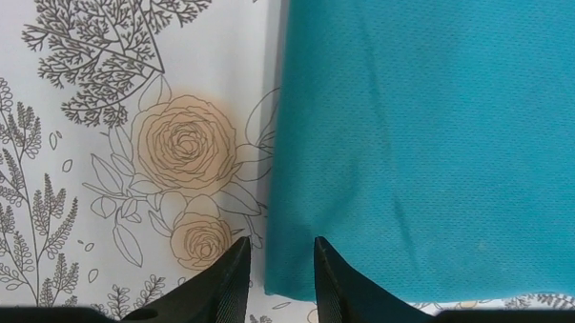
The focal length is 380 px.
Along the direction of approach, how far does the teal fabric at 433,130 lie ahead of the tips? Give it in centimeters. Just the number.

3

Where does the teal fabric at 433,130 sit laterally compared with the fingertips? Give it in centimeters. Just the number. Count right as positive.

+6

